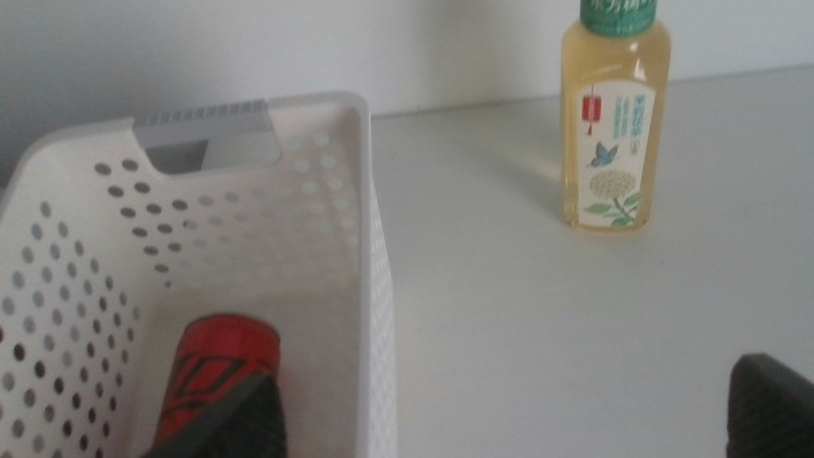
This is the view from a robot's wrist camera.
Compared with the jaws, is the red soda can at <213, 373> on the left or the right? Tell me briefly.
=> Left, judging by the image.
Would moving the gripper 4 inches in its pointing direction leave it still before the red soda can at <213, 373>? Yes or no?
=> yes
